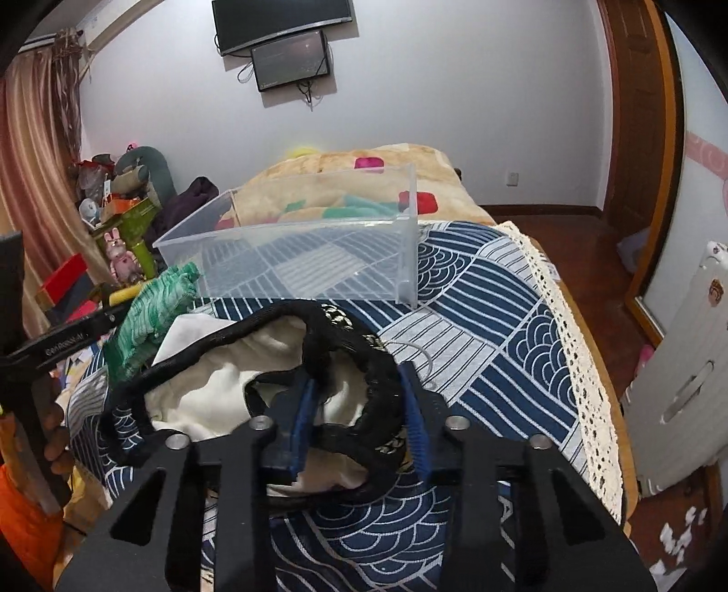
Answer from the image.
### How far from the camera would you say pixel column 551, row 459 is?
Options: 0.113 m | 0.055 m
0.055 m

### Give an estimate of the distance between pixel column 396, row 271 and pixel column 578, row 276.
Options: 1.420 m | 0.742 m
1.420 m

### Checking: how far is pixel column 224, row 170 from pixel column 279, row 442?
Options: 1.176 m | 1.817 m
1.817 m

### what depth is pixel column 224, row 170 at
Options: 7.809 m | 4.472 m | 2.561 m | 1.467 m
1.467 m

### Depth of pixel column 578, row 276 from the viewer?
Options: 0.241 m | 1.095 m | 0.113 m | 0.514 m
1.095 m

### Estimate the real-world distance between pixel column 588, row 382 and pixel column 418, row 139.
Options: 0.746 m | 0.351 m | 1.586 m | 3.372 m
1.586 m

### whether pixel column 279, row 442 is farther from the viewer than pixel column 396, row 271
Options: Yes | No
No

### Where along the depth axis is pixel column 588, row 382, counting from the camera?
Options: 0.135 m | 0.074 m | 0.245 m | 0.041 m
0.135 m

